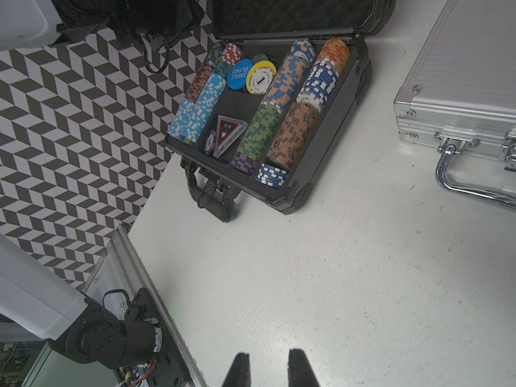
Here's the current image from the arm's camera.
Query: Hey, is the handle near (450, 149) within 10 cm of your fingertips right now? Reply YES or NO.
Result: NO
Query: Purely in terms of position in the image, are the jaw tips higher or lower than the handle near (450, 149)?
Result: lower
